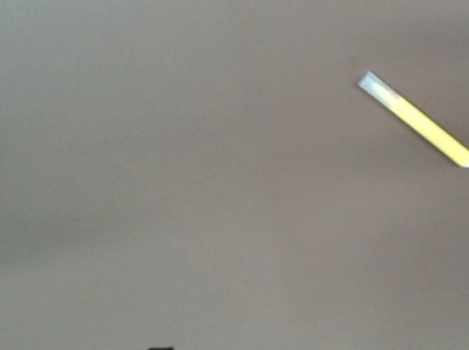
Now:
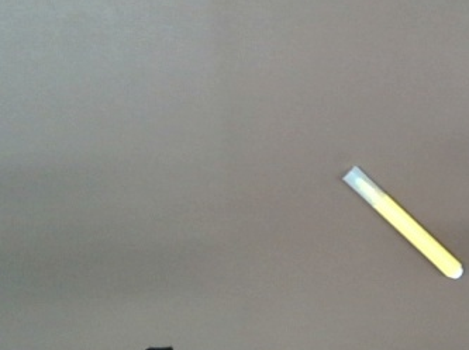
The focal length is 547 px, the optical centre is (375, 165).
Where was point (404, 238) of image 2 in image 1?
[419, 135]
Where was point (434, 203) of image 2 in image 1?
[445, 99]
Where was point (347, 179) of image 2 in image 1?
[362, 85]
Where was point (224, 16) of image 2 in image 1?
out of view
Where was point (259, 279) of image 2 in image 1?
[287, 189]
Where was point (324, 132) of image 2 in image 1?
[337, 41]
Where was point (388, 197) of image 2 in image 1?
[402, 98]
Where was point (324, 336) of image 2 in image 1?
[352, 235]
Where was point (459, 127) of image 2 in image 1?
[464, 24]
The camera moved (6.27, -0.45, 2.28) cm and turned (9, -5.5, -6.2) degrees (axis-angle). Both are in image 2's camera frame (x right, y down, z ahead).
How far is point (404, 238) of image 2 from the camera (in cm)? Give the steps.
Same point in image 1: (419, 135)
Lens distortion: small
Without the rotation = (419, 135) rotated by (-9, 5.5, 6.2) degrees = (471, 229)
Disparity in x = 471 - 404 = 67 px
Pixels from centre = 471 - 375 = 96 px
Depth = (focal length * move right - pixels from centre * move ahead) / disparity = (547 * 6.27 - 96 * 2.28) / 67 = (3429.69 - 218.88) / 67 = 3210.81 / 67 = 47.9 cm
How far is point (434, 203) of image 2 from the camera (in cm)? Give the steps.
Same point in image 1: (445, 99)
Lens distortion: small
Without the rotation = (445, 99) rotated by (-9, 5.5, 6.2) degrees = (501, 196)
Disparity in x = 501 - 434 = 67 px
Pixels from centre = 501 - 375 = 126 px
Depth = (focal length * move right - pixels from centre * move ahead) / disparity = (547 * 6.27 - 126 * 2.28) / 67 = (3429.69 - 287.28) / 67 = 3142.41 / 67 = 46.9 cm
